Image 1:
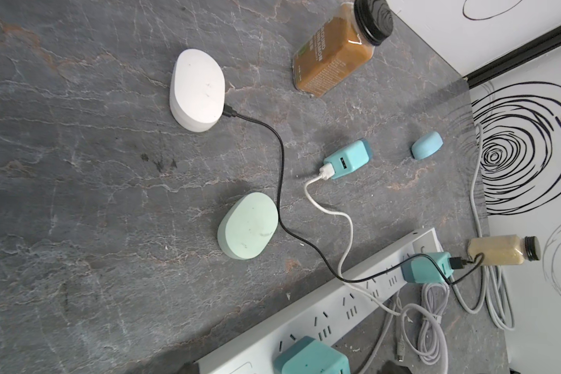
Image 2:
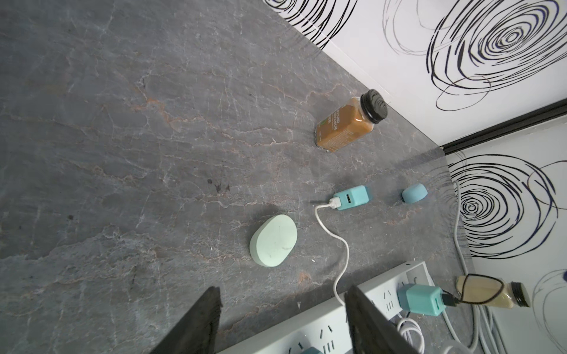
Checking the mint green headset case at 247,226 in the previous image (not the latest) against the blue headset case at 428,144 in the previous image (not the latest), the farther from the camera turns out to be the blue headset case.
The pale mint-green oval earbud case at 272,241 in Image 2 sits 0.213 meters from the camera.
